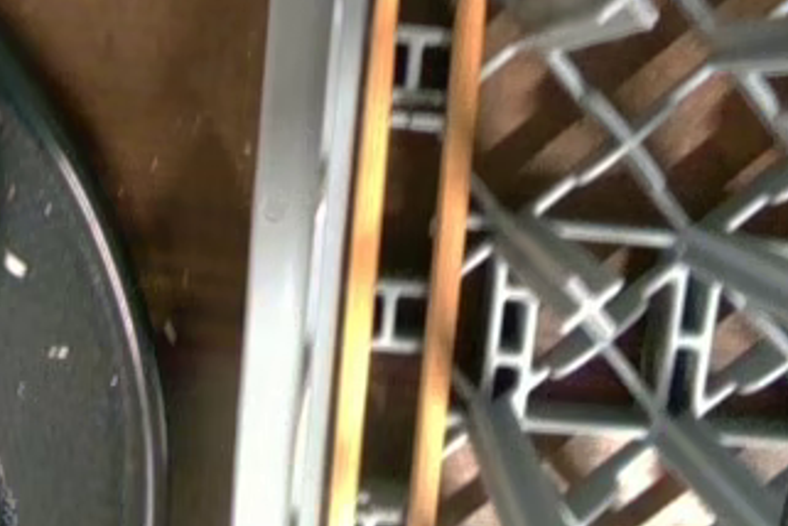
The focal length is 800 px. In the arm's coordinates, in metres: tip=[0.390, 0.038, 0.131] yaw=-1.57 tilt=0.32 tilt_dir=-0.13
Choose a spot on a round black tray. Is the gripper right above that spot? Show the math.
Round black tray: at (8, 362)
Going straight down, the gripper lands at: (370, 281)
Error right in the picture ≈ -0.105 m
Error up in the picture ≈ -0.028 m
Picture right, in the arm's axes = (cos(yaw), sin(yaw)) = (cos(-1.57), sin(-1.57)) = (0.001, -1.000)
Picture up, in the arm's axes = (-sin(yaw), cos(yaw)) = (1.000, 0.001)
Move = error right × picture right + error up × picture up = -0.105 × (0.001, -1.000) + (-0.028) × (1.000, 0.001) = (-0.028, 0.105) m
Target = tip + move = (0.390, 0.038) + (-0.028, 0.105) = (0.362, 0.143) m
Distance to move = √((-0.028)² + 0.105²) = 0.109 m
Lined up (within 0.02 m)? 0.109 ≥ 0.02, so no
